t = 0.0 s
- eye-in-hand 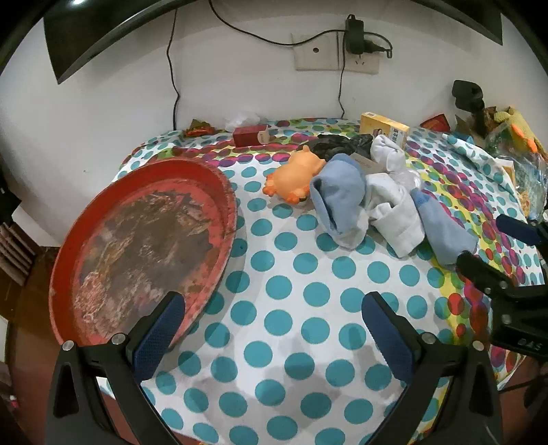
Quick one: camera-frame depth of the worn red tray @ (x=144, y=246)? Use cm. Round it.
25 centimetres
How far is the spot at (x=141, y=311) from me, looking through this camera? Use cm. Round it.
19 centimetres
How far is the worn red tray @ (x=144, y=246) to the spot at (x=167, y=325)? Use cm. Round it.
21 centimetres
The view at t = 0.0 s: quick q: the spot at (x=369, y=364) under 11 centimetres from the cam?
no
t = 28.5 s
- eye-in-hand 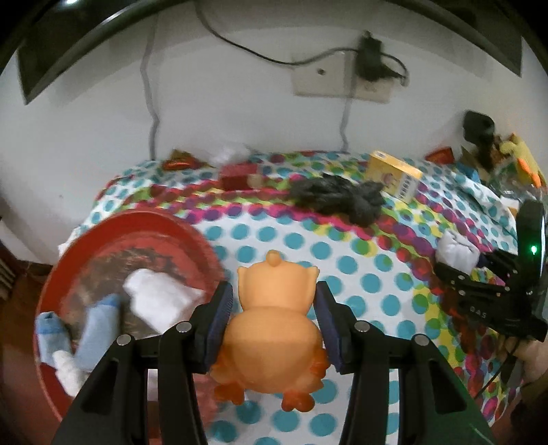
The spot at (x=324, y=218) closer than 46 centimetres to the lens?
yes
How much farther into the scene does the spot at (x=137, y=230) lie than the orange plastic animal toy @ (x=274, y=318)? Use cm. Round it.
19 centimetres
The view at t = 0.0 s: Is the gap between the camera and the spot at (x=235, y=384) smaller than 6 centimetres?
no
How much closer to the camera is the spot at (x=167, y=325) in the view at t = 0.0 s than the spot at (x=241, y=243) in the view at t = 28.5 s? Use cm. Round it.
17 centimetres
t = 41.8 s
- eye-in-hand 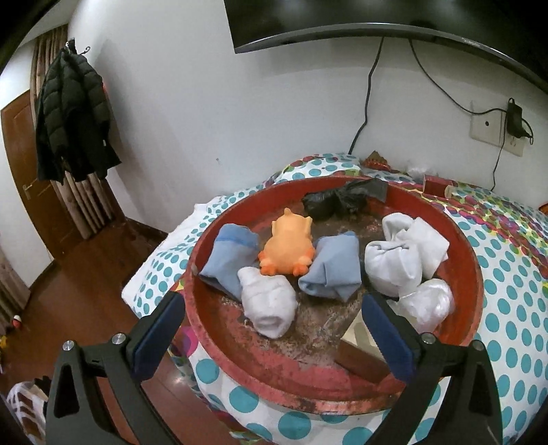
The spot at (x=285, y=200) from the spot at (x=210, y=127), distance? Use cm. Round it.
46 centimetres
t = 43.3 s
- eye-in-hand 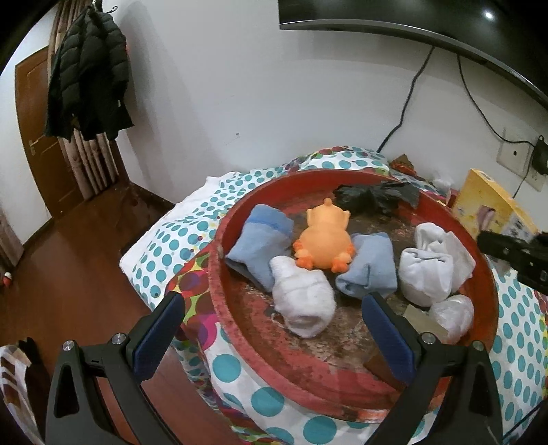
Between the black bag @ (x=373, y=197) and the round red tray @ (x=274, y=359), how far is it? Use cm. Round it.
23 centimetres
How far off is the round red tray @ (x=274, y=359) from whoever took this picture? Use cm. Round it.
14 centimetres
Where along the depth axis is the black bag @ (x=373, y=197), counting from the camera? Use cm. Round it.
26 centimetres
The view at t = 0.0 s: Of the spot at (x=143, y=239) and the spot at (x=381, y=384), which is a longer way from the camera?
the spot at (x=143, y=239)
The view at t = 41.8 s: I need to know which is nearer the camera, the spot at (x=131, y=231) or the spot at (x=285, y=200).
the spot at (x=285, y=200)
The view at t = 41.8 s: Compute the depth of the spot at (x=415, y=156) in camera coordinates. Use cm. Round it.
38 centimetres
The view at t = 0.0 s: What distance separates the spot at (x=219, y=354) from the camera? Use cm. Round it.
16 centimetres
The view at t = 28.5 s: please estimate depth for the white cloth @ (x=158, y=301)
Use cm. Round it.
16 centimetres
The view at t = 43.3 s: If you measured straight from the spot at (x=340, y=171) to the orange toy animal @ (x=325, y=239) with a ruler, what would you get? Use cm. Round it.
17 centimetres
